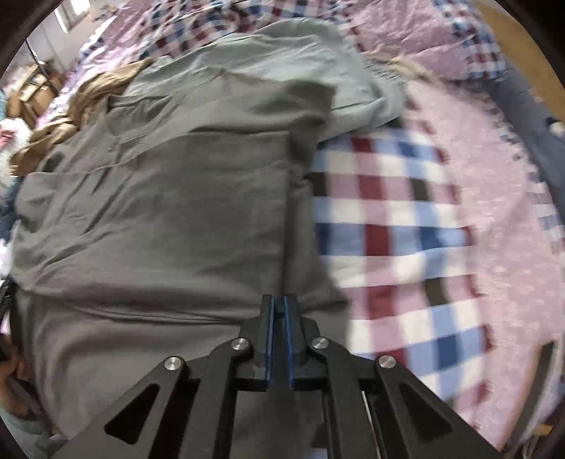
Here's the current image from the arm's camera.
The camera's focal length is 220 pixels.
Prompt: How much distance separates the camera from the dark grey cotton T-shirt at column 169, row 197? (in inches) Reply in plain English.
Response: From where the picture was taken, the dark grey cotton T-shirt at column 169, row 197 is about 5.4 in away.

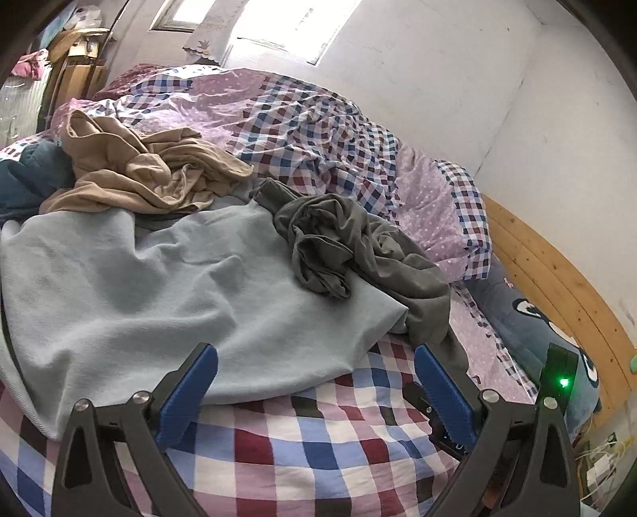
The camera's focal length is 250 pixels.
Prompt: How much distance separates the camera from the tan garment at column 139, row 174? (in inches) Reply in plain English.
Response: From where the picture was taken, the tan garment at column 139, row 174 is about 9.2 in away.

